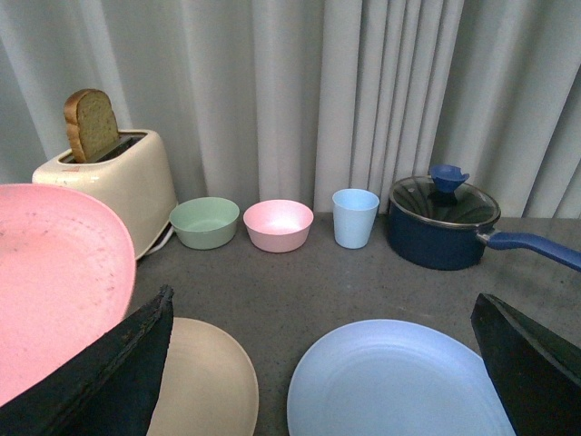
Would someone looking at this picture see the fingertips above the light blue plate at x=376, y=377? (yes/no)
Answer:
yes
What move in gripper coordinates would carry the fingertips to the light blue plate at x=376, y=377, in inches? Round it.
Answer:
3 in to the right, 11 in down, 7 in forward
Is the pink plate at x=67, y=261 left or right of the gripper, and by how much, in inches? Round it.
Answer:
7 in to the left
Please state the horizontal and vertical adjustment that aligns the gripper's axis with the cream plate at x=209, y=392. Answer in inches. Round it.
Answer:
4 in to the left, 10 in down
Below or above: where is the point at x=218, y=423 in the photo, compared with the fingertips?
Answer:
below
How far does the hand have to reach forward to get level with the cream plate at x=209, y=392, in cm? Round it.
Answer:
~15 cm
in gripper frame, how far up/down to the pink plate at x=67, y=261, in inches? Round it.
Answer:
3 in down
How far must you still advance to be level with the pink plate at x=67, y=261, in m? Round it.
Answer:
~0.13 m
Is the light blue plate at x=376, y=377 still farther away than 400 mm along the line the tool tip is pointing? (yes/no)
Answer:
no
